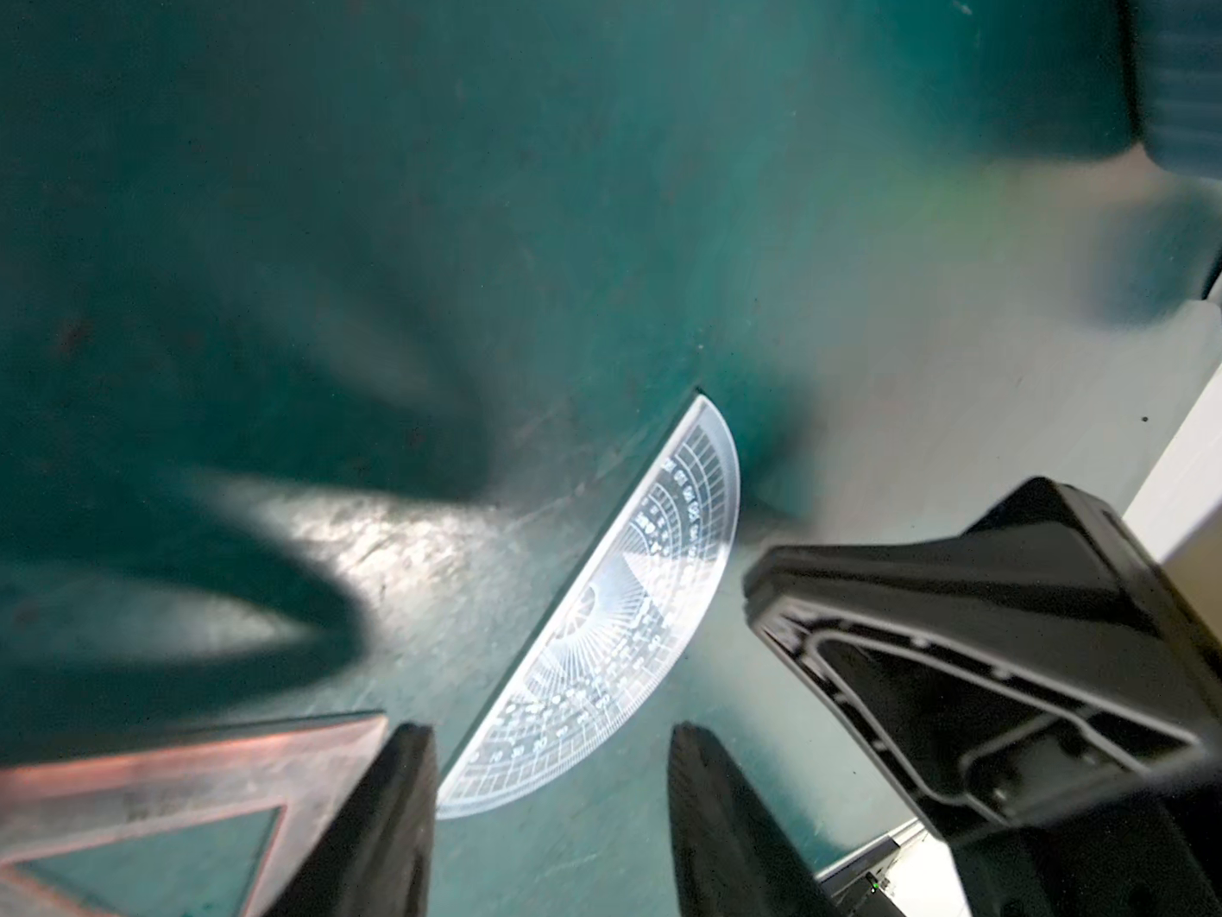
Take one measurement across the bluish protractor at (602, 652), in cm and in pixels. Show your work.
True size ≈ 10.1 cm
Edges: (501, 806), (736, 452)
Apparent size = √((736 - 501)² + (806 - 452)²) = 425 px
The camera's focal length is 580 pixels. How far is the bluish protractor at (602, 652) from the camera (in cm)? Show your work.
Depth = focal length · true size / apparent size = 580 · 10.1 / 425 = 13.8 cm
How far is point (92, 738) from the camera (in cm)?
8.0
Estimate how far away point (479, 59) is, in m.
0.074
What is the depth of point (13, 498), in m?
0.064
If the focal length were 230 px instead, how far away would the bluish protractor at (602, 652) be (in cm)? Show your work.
Depth = focal length · true size / apparent size = 230 · 10.1 / 425 = 5.5 cm
